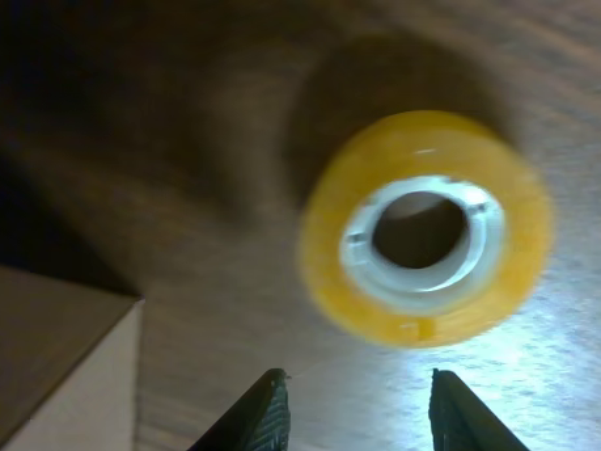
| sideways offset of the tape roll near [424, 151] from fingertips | right by 1.4 cm |
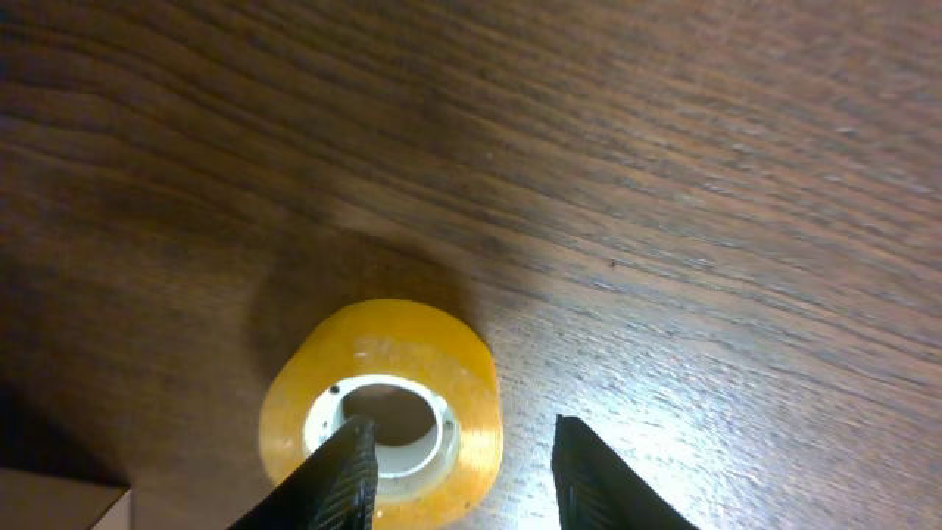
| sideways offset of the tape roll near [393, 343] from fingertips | left by 1.5 cm |
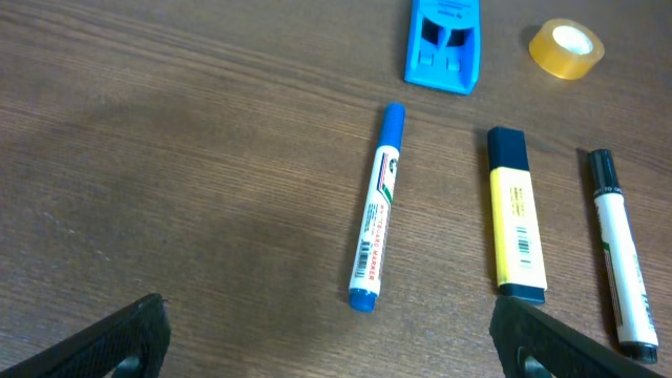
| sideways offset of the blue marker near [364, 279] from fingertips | right by 1.6 cm |
